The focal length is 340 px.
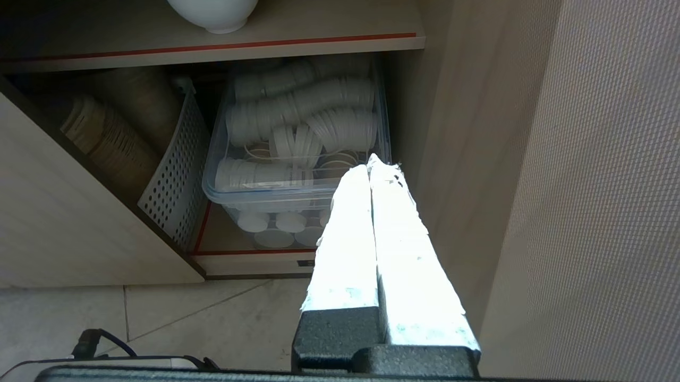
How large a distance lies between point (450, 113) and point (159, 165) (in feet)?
1.676

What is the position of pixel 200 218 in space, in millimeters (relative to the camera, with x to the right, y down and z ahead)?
(-319, 62, 772)

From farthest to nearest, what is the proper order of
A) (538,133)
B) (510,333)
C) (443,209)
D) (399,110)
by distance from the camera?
(399,110)
(443,209)
(510,333)
(538,133)

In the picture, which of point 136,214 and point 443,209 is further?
point 136,214

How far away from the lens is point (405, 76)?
0.499 meters

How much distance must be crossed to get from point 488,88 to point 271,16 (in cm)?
32.5

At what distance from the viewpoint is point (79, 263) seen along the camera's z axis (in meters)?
0.625

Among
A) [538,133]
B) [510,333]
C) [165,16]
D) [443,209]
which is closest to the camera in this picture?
[538,133]

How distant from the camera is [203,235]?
0.761 metres

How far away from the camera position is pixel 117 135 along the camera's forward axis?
1.764ft

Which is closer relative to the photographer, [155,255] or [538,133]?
[538,133]

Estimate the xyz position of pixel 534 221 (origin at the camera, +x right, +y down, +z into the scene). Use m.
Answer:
(0.109, 0.017, 0.194)

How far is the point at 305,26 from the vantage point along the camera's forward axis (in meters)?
0.421

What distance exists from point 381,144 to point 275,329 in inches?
16.96

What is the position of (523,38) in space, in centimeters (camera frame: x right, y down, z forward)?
(9.7, -8.1, 18.2)

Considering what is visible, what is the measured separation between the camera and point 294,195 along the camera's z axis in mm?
525

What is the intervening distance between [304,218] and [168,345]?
397 millimetres

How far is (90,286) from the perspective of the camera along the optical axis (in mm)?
773

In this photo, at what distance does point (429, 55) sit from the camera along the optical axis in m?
0.362

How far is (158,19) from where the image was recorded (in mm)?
447

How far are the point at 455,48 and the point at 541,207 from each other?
15.6 centimetres

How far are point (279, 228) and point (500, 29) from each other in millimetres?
515

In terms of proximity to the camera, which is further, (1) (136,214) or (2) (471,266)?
(1) (136,214)
